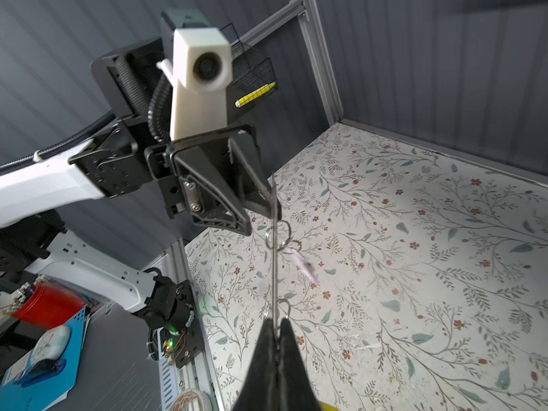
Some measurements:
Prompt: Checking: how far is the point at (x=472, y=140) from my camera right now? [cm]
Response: 52.7cm.

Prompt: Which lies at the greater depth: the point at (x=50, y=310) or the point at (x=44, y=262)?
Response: The point at (x=50, y=310).

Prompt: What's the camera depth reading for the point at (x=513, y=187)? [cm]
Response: 43.9cm.

